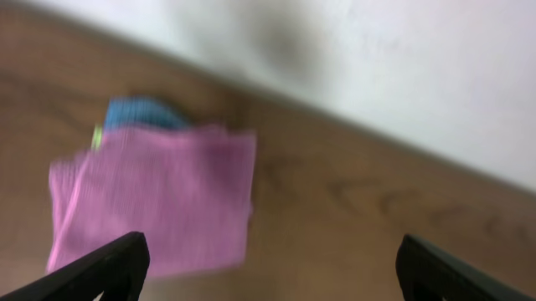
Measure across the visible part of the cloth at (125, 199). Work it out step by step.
Actual size ≈ 17.4 cm
Edges: (52, 198), (250, 203)
Size in pixels = √((250 - 52)² + (203 - 198)²) = 198 px
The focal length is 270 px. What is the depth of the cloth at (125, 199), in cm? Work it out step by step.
Distance = focal length × actual size / size in pixels = 270 × 17.4 / 198 = 23.7 cm
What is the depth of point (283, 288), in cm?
36.0
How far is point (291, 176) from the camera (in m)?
0.395
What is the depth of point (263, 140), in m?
0.392
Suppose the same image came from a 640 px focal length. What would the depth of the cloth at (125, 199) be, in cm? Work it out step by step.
Distance = focal length × actual size / size in pixels = 640 × 17.4 / 198 = 56.2 cm
